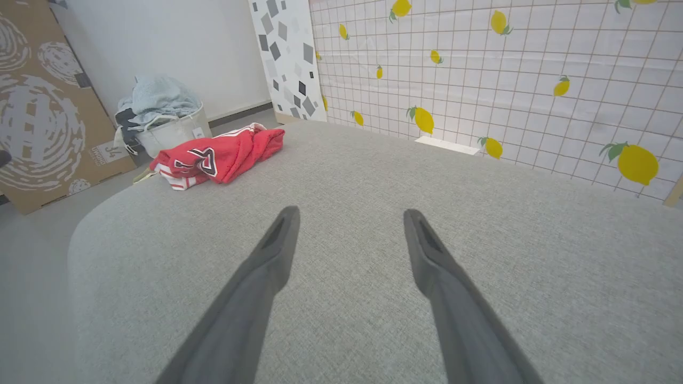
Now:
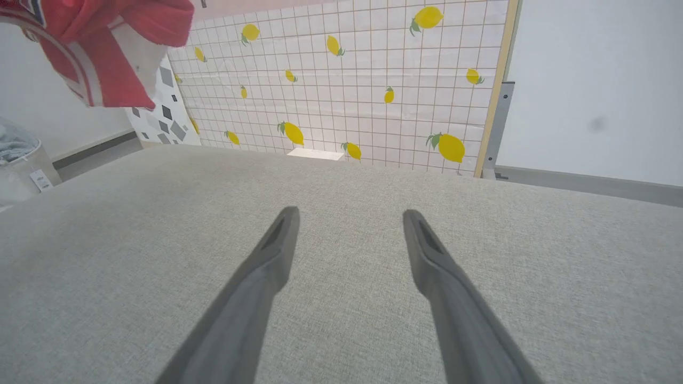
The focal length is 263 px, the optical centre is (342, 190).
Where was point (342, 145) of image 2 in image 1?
[480, 139]
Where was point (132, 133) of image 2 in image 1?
[269, 104]
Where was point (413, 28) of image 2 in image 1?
[620, 3]
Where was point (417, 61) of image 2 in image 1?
[616, 46]
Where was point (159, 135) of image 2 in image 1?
[291, 109]
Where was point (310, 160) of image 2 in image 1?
[476, 158]
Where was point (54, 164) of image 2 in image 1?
[209, 123]
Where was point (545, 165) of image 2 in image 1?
out of view
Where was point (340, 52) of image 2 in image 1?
[506, 30]
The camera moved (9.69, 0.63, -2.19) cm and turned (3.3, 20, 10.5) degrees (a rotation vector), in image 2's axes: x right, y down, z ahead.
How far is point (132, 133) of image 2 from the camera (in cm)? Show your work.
Same point in image 1: (269, 104)
Lens distortion: small
Without the rotation = (269, 104) rotated by (-3.3, -20, -10.5) degrees = (140, 132)
Parallax in x = 140 - 132 = 8 px, too small to triangulate
Depth ~ 184.4 cm
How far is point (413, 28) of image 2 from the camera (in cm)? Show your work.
Same point in image 1: (620, 3)
Lens distortion: too large to triangulate
Depth ~ 70.4 cm
